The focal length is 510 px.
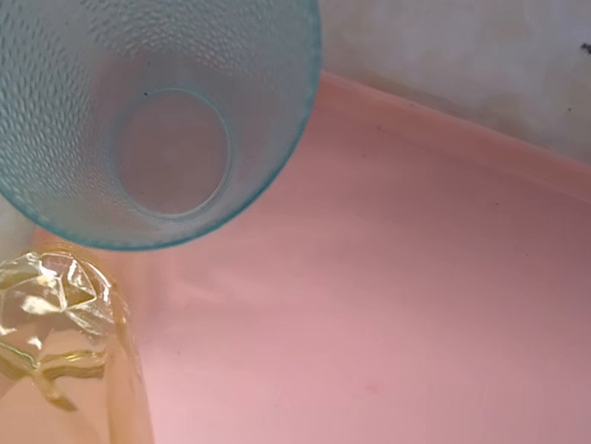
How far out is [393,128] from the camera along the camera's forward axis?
0.766ft

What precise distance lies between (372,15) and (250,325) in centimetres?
13.3

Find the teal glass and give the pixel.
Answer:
(132, 46)

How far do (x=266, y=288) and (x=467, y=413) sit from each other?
0.096 m

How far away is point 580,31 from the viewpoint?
0.819 feet

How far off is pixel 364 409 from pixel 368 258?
0.060 m

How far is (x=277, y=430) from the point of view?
0.717ft

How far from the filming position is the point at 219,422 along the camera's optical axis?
215 mm

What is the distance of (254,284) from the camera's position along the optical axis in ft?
0.722

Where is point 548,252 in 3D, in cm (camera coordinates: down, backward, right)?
(1.3, -23.8, 9.7)

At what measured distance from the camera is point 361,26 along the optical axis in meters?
0.235

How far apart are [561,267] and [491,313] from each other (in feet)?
0.102

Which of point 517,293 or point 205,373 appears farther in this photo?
point 517,293

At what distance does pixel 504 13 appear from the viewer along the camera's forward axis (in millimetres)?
245

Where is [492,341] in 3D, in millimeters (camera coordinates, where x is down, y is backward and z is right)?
(47, -235, 77)

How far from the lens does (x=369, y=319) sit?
227mm

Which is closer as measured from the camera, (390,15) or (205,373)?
(205,373)
